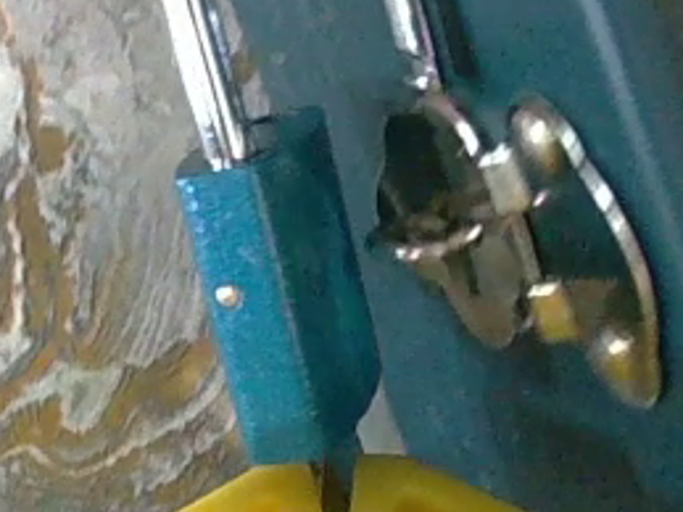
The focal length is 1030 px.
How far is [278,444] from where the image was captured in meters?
0.083

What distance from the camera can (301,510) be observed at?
3.29 inches

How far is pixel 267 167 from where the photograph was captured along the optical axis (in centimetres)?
7.7

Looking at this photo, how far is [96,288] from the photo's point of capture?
122 mm

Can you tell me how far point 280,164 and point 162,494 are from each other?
6.2 centimetres

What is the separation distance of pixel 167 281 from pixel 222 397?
0.63 inches

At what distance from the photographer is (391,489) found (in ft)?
0.285

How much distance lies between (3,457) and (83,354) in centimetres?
1.4

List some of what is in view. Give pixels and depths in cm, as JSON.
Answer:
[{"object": "metal hasp", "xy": [534, 246], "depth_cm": 7.9}, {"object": "small blue padlock", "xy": [283, 286], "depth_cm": 7.9}]

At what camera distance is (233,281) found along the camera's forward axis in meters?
0.079

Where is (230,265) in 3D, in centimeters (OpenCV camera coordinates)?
(-0.8, 0.1, 7.9)

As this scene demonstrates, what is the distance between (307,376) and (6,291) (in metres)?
0.052

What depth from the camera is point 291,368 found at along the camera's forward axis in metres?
0.080

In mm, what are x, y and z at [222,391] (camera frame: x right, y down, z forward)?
(-15, 16, 129)

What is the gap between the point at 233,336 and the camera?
0.264ft
